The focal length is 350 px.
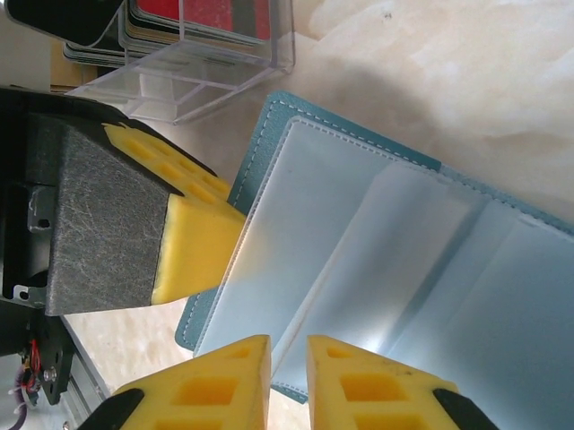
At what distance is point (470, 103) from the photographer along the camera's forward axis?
0.11 m

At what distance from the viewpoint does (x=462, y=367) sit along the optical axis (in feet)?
0.34

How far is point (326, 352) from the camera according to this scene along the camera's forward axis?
0.08m

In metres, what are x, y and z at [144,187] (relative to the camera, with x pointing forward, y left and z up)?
(0.098, 0.040, 0.009)

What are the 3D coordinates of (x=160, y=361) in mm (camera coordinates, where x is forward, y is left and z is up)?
(225, 82, -92)

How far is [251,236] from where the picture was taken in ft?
0.38

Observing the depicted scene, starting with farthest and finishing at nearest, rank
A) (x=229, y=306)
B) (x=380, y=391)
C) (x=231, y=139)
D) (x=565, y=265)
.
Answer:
(x=231, y=139), (x=229, y=306), (x=565, y=265), (x=380, y=391)

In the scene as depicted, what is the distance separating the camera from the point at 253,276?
0.12 m

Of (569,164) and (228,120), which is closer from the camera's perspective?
(569,164)

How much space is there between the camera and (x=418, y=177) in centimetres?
10.0

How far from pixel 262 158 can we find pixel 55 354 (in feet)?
1.10

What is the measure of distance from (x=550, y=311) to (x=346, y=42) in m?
0.12

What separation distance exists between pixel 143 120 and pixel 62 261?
15.3cm

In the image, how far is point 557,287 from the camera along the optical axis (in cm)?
9.4

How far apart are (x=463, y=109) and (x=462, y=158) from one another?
0.61 inches

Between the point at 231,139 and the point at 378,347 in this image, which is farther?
the point at 231,139

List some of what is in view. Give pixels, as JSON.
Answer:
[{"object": "credit cards", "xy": [203, 16]}, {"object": "clear inner sleeve", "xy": [359, 260]}, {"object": "clear box", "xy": [211, 75]}]

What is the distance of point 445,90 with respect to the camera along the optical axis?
0.12 meters
